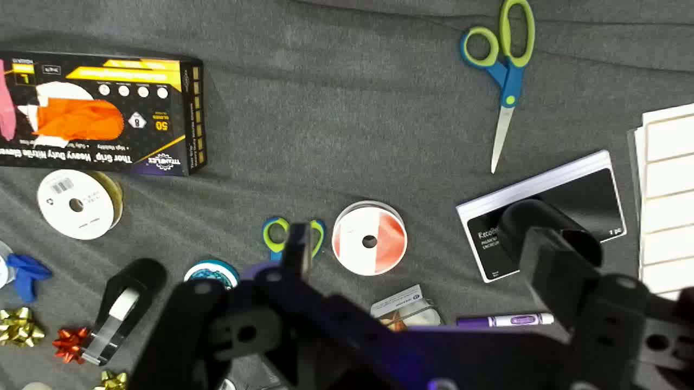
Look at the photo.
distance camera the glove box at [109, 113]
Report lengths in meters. 0.441
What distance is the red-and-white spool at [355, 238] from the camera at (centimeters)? 53.5
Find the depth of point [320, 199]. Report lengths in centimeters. 53.5
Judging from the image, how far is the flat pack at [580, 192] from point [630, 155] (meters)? 0.074
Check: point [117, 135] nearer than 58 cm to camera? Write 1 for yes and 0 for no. 1
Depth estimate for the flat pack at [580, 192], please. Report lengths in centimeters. 50.3
